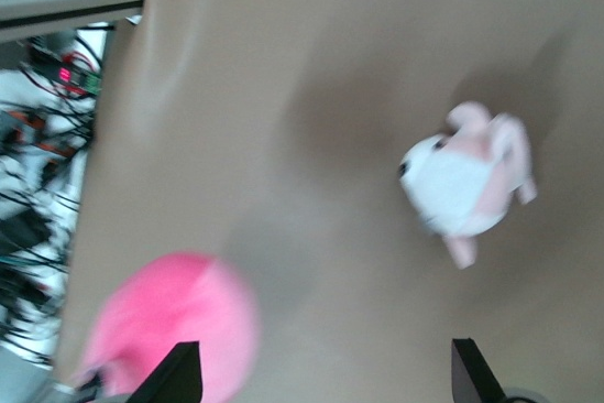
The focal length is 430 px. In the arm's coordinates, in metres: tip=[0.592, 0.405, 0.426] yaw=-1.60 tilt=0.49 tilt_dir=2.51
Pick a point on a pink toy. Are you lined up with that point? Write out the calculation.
Pink toy: at (460, 178)
Going straight down, the gripper lands at: (442, 73)
Offset right in the image ≈ 0.039 m
Offset up in the image ≈ -0.061 m
Image right, in the arm's axes = (cos(yaw), sin(yaw)) = (cos(-1.60), sin(-1.60)) = (-0.029, -1.000)
Image up, in the arm's axes = (-sin(yaw), cos(yaw)) = (1.000, -0.029)
Move = offset right · image right + offset up · image up = 0.039 · (-0.029, -1.000) + (-0.061) · (1.000, -0.029) = (-0.062, -0.037) m
New position = tip + move = (0.592, 0.405) + (-0.062, -0.037) = (0.530, 0.368) m
Distance to move = √((-0.062)² + (-0.037)²) = 0.072 m
Lined up (within 0.02 m)? 0.072 ≥ 0.02, so no
